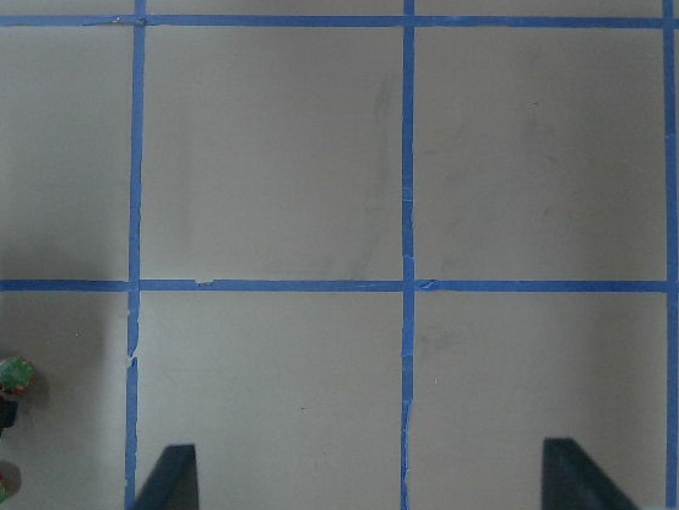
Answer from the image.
What's the camera's distance to the surface at (x=343, y=217)? Answer in inches.
=> Maybe 20.0 inches.
Distance of the surface at (x=56, y=223) from the lens? Answer in inches.
=> Maybe 19.6 inches.
How far is the surface at (x=381, y=443) from me, looking through this camera? Answer in inches.
=> Its depth is about 19.8 inches.
What's the distance from my viewpoint to the surface at (x=333, y=113)? Answer in inches.
=> It's roughly 20.0 inches from the lens.
